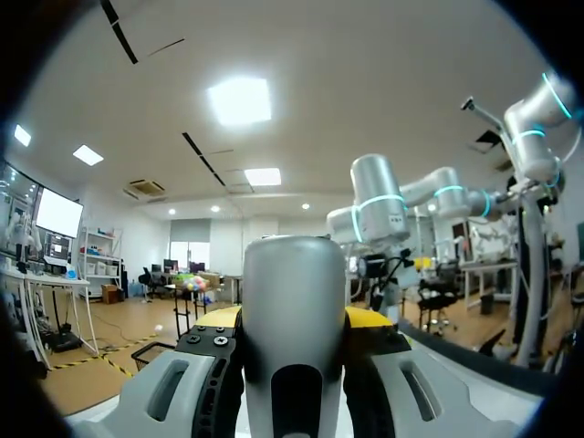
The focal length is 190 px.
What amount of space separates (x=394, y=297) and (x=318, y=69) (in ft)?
6.183

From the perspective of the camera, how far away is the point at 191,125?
187.9 cm

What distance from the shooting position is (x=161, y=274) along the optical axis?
4293 mm

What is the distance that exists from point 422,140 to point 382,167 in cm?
279.5

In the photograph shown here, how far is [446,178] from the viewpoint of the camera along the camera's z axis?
523 mm

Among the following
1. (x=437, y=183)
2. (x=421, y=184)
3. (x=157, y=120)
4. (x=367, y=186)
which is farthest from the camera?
(x=157, y=120)

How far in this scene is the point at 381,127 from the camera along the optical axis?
211.9 centimetres

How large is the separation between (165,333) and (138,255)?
3.343 meters

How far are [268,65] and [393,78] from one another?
3.994 feet

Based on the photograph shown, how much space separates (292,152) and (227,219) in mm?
3140

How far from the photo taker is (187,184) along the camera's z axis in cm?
343.4

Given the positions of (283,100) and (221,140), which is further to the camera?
(221,140)

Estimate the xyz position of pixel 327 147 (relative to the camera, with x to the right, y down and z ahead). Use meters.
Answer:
(0.447, -1.148, 2.648)

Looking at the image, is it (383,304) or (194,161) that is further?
(194,161)

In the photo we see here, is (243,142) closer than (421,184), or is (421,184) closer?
(421,184)

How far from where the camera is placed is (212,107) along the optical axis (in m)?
1.678

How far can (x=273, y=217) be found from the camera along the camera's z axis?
5189 mm

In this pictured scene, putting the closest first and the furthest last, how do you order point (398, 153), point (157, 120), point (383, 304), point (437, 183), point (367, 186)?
1. point (383, 304)
2. point (367, 186)
3. point (437, 183)
4. point (157, 120)
5. point (398, 153)

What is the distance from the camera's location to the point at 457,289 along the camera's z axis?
1.805 metres

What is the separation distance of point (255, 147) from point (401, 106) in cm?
202.3

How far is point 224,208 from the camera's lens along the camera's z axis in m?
4.719

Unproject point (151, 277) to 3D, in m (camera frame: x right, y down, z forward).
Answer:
(-3.511, 1.259, 3.570)

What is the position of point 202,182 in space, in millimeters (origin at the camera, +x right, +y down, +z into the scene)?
(-1887, -855, 3474)
